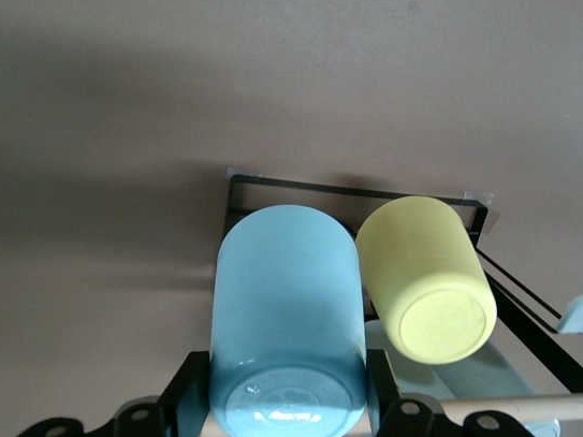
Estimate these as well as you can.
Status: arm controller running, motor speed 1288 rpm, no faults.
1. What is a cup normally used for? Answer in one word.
Drinking
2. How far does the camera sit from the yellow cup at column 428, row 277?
About 20.3 cm.
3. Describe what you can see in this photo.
A large light blue cup and a smaller pale yellow cup are seen from close up, with their bases towards the camera. Behind them is a black frame against a plain greyish wall, and other pale blue items are partly visible on the right. Black gripper parts reach in along the bottom edge.
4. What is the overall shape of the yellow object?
Roughly cylindrical, with rounded edges
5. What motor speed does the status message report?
1288 rpm
